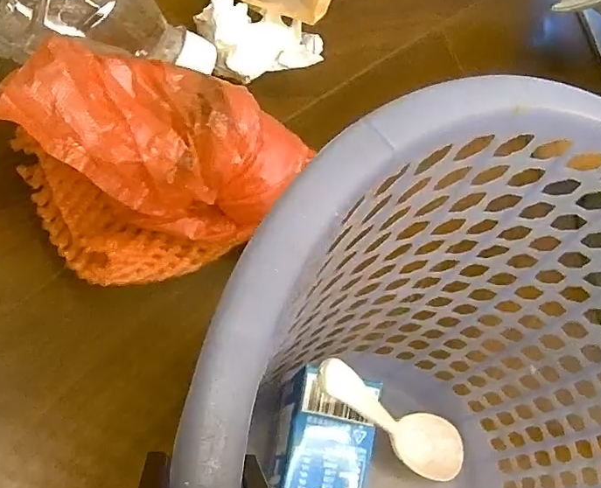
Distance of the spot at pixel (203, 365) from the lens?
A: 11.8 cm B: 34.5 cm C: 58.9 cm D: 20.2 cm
A: 11.8 cm
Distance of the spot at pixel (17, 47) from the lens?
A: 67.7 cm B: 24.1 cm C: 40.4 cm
B: 24.1 cm
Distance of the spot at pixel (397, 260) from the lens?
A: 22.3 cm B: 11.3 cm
A: 22.3 cm
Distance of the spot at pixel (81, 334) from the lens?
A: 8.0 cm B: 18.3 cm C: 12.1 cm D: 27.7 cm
D: 27.7 cm
